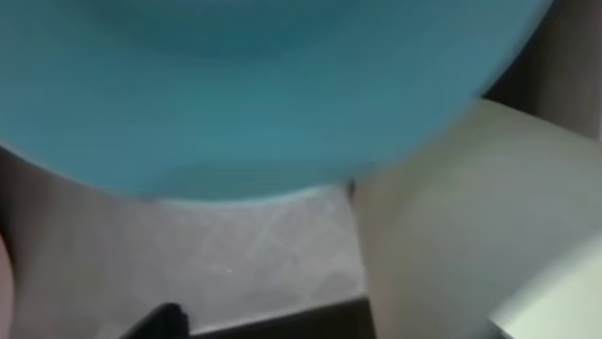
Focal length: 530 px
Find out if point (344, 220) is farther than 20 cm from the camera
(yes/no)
no
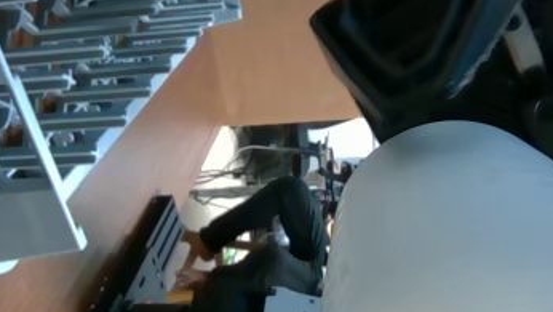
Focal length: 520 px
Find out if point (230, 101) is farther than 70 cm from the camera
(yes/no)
yes
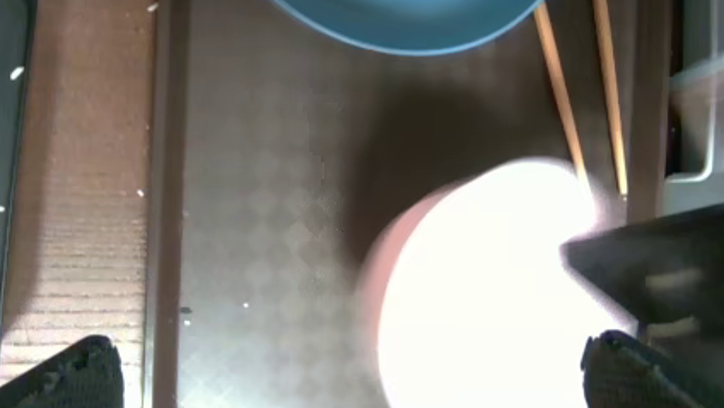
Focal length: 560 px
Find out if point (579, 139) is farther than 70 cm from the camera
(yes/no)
no
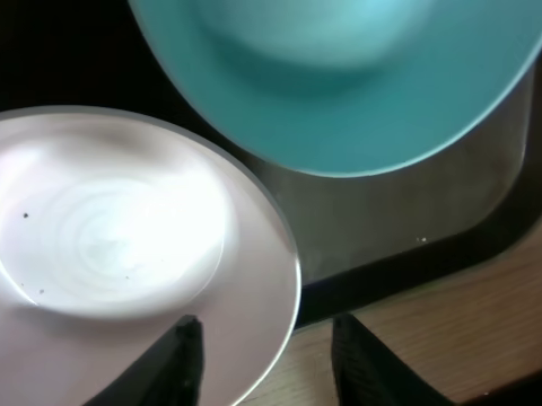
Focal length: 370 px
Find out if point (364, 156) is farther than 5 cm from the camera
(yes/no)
yes
